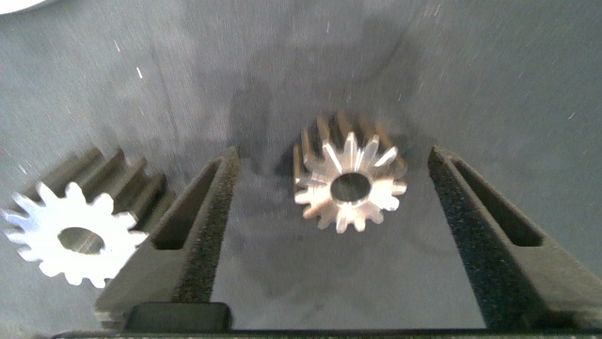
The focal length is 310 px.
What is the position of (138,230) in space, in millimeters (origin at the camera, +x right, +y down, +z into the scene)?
(-63, 23, 115)

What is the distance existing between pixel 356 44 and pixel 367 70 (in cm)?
1.0

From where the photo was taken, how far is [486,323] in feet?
0.276

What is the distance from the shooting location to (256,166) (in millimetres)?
134

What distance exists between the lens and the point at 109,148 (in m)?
0.127

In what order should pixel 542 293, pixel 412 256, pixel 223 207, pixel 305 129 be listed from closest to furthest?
1. pixel 542 293
2. pixel 223 207
3. pixel 305 129
4. pixel 412 256

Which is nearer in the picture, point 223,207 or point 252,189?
point 223,207

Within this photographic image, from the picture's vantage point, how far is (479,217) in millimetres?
87

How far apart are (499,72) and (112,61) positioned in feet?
0.480

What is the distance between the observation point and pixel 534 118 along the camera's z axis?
129mm

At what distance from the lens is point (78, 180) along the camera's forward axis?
0.105 metres

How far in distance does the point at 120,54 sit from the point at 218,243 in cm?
7.7

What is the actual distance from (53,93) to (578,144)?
220 millimetres

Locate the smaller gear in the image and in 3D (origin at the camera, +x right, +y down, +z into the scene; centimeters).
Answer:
[350, 185], at (1.7, 0.6, 11.5)

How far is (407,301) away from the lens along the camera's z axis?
7.29 inches

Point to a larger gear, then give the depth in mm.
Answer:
(77,234), 115 mm

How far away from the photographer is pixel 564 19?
111 mm

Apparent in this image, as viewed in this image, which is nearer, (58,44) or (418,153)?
(58,44)

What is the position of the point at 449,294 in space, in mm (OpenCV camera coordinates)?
(87, 75, 184)
